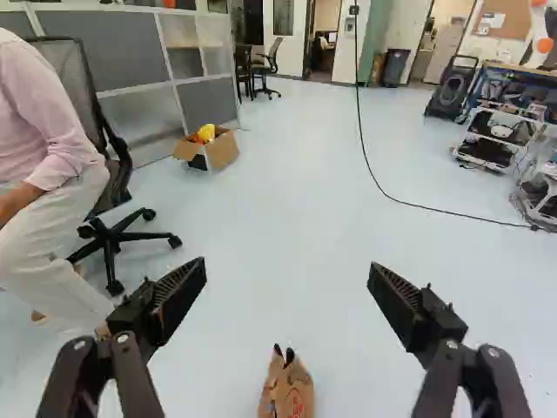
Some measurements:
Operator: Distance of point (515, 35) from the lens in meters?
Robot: 4.56 metres.
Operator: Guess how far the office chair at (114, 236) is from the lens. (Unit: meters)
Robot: 1.15 metres.
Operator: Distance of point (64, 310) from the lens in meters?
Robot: 0.66 metres.
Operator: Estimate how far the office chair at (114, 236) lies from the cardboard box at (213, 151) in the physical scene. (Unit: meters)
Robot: 1.12 metres.
